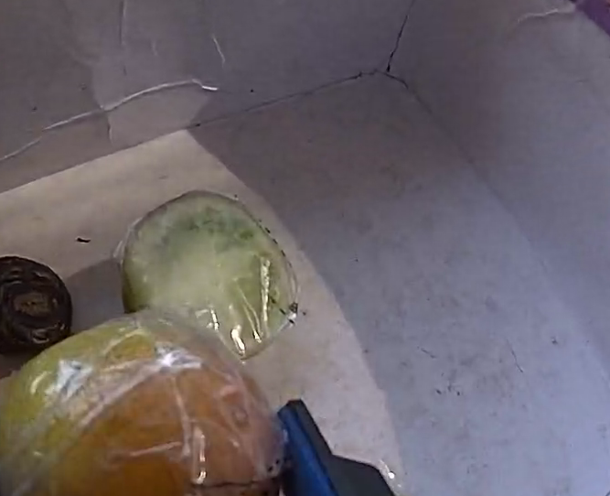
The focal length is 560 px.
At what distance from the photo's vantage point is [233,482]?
0.293ft

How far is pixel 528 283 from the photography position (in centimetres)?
24.7

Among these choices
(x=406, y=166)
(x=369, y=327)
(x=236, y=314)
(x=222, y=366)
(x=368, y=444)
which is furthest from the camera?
(x=406, y=166)

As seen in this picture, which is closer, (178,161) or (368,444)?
(368,444)

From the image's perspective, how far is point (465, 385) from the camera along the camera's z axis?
217 mm

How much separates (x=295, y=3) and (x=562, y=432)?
0.692ft

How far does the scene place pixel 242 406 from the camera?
0.10 meters

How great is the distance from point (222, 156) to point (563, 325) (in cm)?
17.5

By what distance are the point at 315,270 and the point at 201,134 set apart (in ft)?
0.27

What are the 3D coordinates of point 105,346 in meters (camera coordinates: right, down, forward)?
(-0.036, 0.018, 0.097)

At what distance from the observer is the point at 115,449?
0.08m

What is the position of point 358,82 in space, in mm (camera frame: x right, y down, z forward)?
(32, -86, 290)

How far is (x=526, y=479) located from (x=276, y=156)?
0.577 feet

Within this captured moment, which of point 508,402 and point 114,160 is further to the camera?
point 114,160

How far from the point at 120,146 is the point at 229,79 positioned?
0.190ft

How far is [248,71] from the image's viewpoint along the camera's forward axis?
0.812 feet

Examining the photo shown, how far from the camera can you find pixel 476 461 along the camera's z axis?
0.664ft

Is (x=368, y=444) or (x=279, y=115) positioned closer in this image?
(x=368, y=444)

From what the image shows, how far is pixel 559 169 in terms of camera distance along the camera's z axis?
0.768 feet

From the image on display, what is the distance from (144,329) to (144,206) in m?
0.14

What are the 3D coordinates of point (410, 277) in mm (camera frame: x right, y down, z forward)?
(45, 12, 237)

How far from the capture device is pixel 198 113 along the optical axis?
0.25 meters

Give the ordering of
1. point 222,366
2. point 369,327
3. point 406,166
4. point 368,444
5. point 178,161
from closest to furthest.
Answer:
point 222,366, point 368,444, point 369,327, point 178,161, point 406,166
